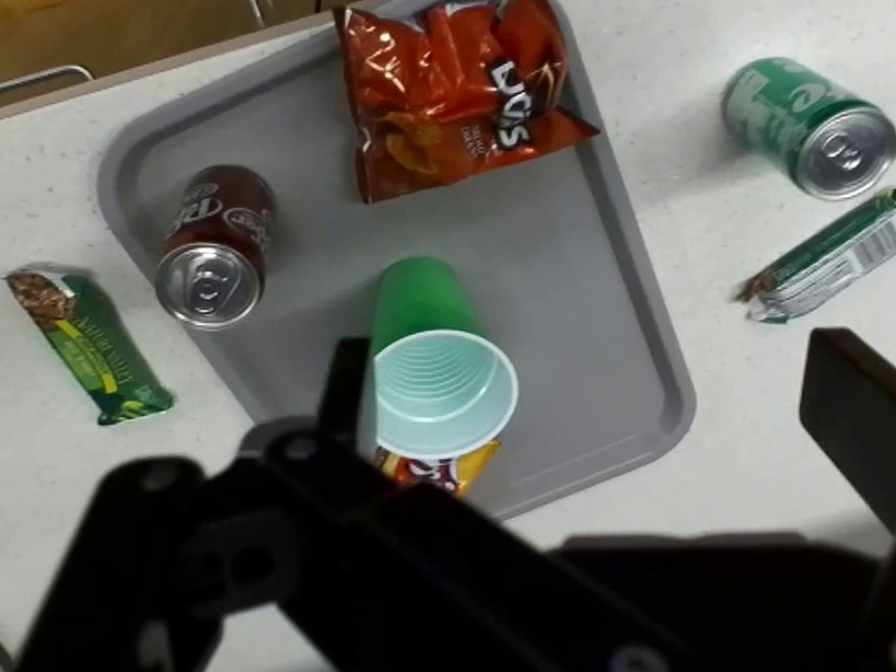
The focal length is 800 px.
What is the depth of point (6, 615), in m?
0.671
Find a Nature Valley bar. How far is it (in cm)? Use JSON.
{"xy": [95, 344], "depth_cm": 52.3}
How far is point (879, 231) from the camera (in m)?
0.552
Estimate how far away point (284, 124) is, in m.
0.488
